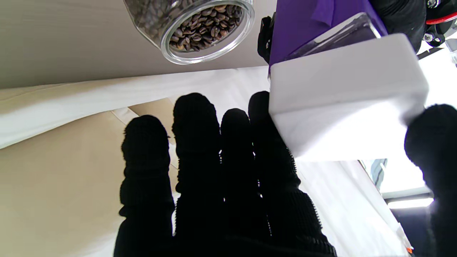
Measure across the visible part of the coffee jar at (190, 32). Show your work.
Actual size ≈ 10.7 cm
Edge pixels: (139, 32), (248, 32)
Size in pixels = 248 - 139 = 109 px
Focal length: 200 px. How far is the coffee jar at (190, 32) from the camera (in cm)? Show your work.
Distance = focal length * actual size / size in pixels = 200 * 10.7 / 109 = 19.6 cm
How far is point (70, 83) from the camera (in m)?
0.362
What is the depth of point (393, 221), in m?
0.793
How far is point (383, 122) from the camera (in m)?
0.082
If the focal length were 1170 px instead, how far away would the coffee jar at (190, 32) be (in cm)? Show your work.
Distance = focal length * actual size / size in pixels = 1170 * 10.7 / 109 = 114.9 cm
